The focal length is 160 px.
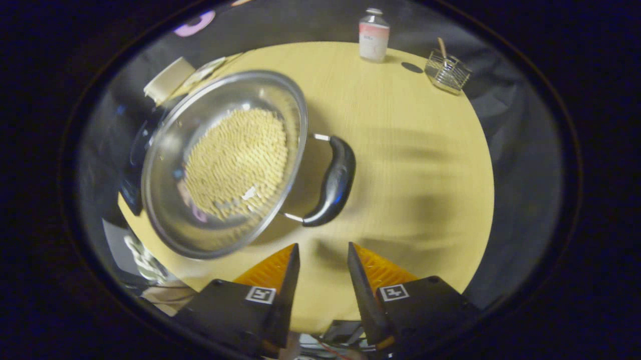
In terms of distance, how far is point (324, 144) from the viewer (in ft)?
0.675

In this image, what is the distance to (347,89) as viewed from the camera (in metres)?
0.230

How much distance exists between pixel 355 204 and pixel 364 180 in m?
0.035

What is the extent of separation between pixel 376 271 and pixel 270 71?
0.267m

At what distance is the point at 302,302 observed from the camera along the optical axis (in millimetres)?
157

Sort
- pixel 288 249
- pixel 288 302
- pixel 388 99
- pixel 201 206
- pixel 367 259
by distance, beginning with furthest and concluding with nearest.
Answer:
1. pixel 388 99
2. pixel 201 206
3. pixel 288 249
4. pixel 367 259
5. pixel 288 302

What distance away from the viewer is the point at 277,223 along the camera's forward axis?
18.7cm

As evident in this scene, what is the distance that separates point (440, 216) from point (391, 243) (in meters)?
0.080

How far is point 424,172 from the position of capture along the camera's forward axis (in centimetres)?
18.3

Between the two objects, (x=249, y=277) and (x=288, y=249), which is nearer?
(x=249, y=277)

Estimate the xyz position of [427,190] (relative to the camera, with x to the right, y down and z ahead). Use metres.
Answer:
(0.139, 0.009, 0.177)

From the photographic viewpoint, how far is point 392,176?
0.186 metres

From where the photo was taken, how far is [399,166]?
0.189 m

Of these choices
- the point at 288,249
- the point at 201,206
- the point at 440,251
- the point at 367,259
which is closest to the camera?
the point at 367,259

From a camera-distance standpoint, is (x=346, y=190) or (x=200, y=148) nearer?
(x=346, y=190)

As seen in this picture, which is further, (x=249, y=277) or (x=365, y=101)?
(x=365, y=101)

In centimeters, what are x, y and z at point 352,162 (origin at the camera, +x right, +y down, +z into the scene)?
(2.3, -1.8, 11.2)

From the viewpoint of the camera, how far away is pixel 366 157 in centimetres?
19.6

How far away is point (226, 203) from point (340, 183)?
17.0 cm

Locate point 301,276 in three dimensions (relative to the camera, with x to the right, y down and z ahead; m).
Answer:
(-0.024, 0.131, 0.168)

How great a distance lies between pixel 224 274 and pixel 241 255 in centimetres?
6.0

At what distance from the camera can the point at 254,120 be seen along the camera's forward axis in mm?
212

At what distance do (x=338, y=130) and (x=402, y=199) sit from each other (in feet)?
0.437
